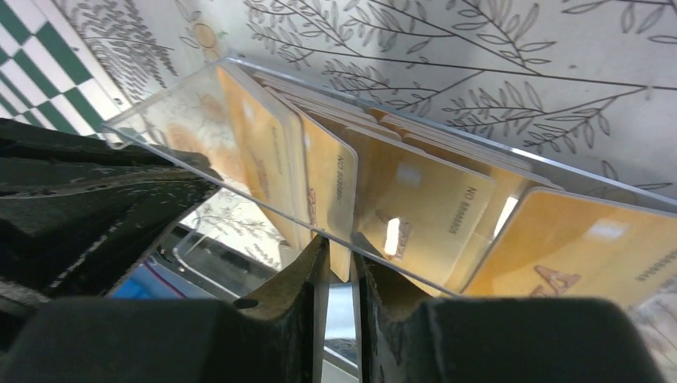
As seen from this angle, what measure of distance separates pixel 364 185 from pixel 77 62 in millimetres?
224

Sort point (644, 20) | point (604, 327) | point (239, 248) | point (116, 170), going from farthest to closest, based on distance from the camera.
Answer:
point (239, 248) > point (116, 170) > point (644, 20) > point (604, 327)

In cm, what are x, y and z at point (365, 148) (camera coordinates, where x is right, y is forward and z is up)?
(0.8, 12.3, 1.7)

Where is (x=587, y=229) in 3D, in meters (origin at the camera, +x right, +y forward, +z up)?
(0.077, 0.108, -0.011)

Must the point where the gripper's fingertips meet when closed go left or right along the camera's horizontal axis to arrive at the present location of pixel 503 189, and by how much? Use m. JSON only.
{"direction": "right", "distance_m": 0.053}

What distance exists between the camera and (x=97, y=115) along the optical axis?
0.266m

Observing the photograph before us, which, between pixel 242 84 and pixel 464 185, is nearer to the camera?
pixel 464 185

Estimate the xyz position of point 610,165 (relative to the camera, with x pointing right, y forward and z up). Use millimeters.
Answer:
(82, 104, 9)

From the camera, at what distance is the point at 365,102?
0.441 ft

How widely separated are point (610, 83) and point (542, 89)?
0.016 m

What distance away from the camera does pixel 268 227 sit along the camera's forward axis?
0.821 feet

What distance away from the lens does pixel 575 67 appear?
3.63 inches

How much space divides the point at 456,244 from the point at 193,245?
30.2cm

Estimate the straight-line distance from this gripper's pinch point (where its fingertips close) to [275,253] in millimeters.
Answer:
138

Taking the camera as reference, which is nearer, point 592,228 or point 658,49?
point 658,49

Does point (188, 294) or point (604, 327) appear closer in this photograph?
point (604, 327)

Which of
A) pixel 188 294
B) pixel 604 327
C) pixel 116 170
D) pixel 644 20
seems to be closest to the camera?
pixel 604 327

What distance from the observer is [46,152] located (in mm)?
122

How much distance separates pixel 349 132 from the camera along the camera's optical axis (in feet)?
0.405

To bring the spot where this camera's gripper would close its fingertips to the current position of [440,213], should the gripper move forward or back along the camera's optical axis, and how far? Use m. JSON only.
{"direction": "back", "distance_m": 0.026}

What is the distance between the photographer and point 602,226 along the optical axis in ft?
0.348

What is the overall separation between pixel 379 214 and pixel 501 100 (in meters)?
0.058

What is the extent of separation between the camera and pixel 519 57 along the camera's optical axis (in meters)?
0.097

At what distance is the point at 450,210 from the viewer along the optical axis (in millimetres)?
121

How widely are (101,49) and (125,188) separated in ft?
0.403

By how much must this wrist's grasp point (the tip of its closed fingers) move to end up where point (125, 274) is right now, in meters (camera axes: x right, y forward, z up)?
(-0.094, 0.001, -0.016)

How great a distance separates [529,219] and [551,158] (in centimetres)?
2.1
